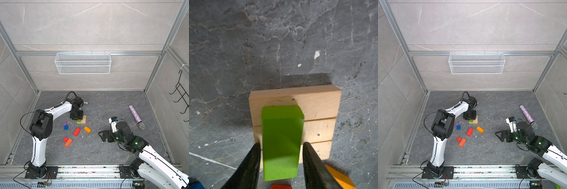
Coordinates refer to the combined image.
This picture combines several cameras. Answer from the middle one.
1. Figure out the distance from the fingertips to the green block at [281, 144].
2.1 centimeters.
